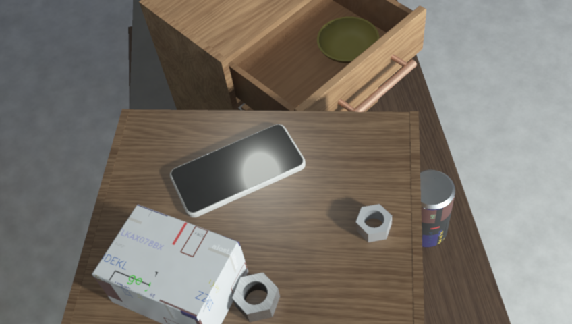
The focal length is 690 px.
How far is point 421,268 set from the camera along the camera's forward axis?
67.7cm

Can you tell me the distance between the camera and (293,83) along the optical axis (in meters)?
1.011

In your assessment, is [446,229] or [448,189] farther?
[446,229]

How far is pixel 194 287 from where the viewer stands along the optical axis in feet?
2.024

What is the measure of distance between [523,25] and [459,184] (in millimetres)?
1293

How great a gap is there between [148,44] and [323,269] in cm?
82.6

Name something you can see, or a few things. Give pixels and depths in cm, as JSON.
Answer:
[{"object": "can", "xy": [436, 206], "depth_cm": 96.2}, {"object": "phone", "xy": [236, 170], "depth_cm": 75.5}, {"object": "nut", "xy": [251, 286], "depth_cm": 67.1}]

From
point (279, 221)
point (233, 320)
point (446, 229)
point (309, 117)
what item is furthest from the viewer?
point (446, 229)

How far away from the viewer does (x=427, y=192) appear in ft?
3.195

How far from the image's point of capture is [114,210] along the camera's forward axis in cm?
75.0

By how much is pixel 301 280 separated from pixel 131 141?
27.0cm

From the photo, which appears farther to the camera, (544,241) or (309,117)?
(544,241)

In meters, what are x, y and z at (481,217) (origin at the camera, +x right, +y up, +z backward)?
(0.520, -0.148, -1.836)

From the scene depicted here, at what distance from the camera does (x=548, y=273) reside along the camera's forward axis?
172.8cm

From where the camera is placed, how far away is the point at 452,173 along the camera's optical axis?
1132 mm

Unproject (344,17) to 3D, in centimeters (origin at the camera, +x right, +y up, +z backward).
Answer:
(8.9, 21.9, -104.6)

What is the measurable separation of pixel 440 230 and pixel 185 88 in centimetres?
45.3

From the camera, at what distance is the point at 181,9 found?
99.0cm
